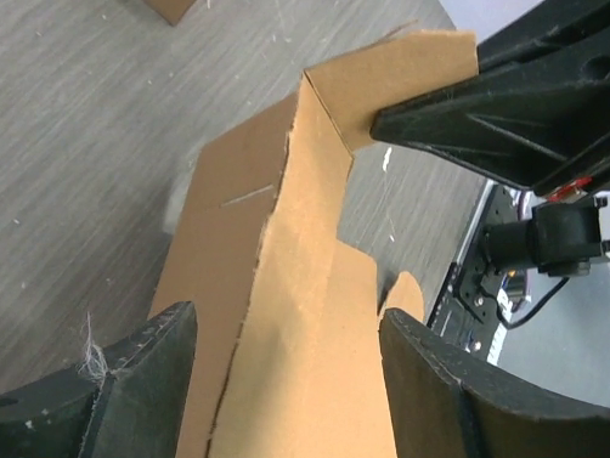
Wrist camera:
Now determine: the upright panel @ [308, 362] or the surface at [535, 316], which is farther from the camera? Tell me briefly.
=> My answer is the surface at [535, 316].
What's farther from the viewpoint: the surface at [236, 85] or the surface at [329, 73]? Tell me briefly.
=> I think the surface at [236, 85].
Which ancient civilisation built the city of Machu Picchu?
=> The Inca
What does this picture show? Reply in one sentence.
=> Dark gripper fingers are close to an open brown cardboard box on a grey surface, with another dark robotic gripper at the upper right by one of the box's flaps.
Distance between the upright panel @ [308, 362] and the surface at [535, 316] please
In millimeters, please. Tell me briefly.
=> ~621 mm
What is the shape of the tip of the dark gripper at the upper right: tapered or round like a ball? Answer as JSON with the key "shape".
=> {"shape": "tapered"}
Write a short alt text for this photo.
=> Robot grippers working at an open cardboard box.
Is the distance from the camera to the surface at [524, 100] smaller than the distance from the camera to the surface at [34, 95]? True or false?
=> True.
